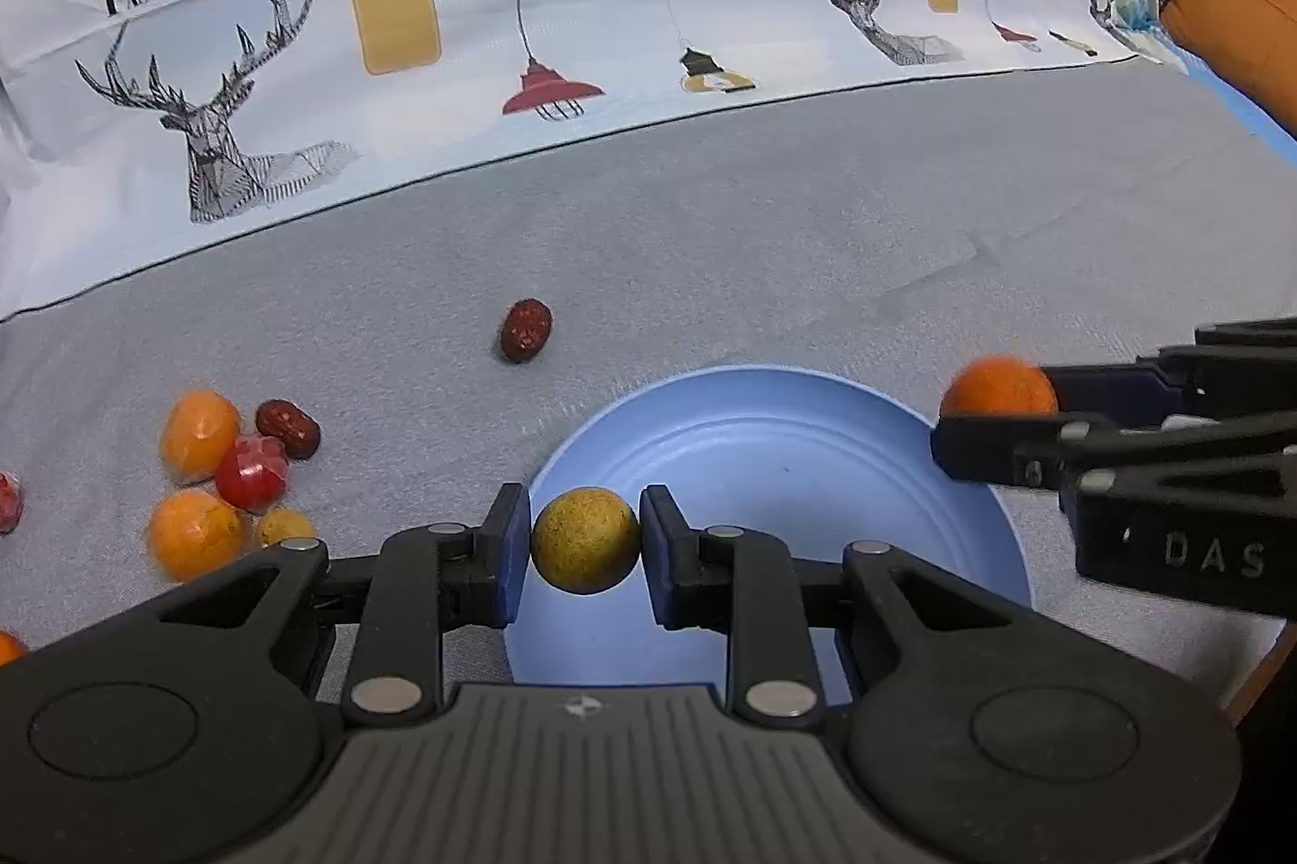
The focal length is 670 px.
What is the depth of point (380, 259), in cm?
37.2
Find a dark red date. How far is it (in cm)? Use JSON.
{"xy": [289, 427], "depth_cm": 27.3}
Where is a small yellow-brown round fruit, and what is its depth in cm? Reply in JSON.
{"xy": [586, 540], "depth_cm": 13.4}
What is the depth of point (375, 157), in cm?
44.0
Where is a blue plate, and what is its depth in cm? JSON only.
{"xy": [789, 448], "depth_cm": 28.2}
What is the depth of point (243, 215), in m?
0.400
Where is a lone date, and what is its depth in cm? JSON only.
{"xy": [528, 331], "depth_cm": 32.0}
